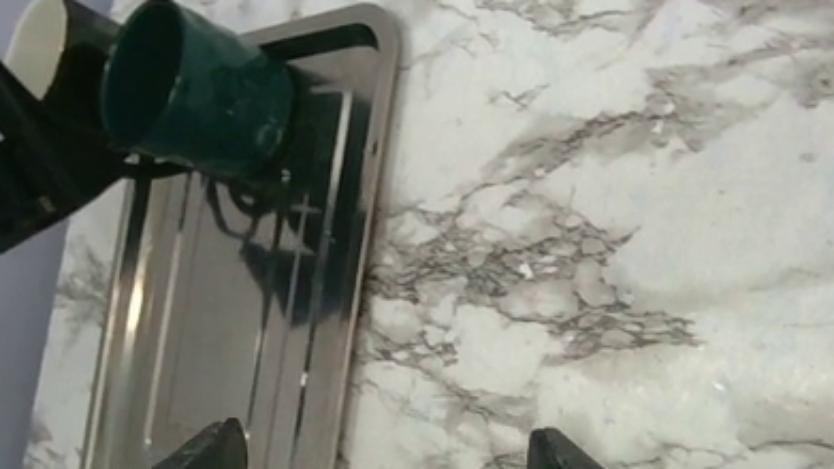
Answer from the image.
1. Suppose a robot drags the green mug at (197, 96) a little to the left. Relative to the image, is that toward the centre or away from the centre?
Away from the centre.
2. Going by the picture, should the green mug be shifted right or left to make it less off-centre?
Right.
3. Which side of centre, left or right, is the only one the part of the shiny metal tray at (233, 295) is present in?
Left.
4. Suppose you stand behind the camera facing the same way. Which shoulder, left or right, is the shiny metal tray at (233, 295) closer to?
Left.
